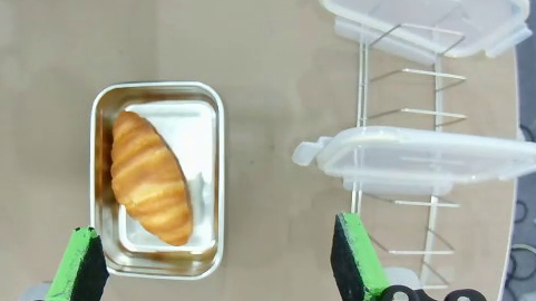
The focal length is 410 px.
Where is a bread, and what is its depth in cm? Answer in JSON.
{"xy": [149, 185], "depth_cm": 38.0}
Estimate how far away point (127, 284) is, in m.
0.43
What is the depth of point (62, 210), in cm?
43.8
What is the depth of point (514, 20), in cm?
28.8
